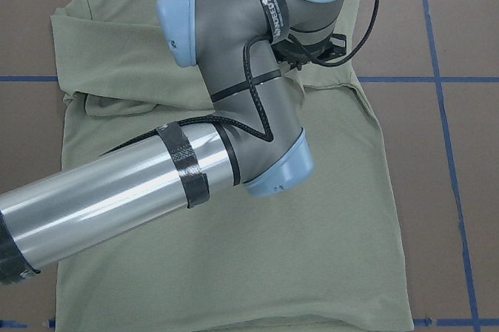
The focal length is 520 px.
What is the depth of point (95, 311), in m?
0.759
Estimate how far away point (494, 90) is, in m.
0.896
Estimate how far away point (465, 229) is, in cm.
81.3
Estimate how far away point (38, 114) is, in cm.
87.2
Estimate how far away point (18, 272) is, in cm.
43.9
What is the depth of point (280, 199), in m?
0.822
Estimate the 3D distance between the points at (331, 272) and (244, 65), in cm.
42.9
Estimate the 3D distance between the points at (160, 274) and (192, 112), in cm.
26.5
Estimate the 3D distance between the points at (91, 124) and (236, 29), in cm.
45.0
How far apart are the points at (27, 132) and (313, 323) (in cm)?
54.6
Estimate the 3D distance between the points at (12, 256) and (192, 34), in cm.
25.1
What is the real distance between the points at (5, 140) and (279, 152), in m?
0.551
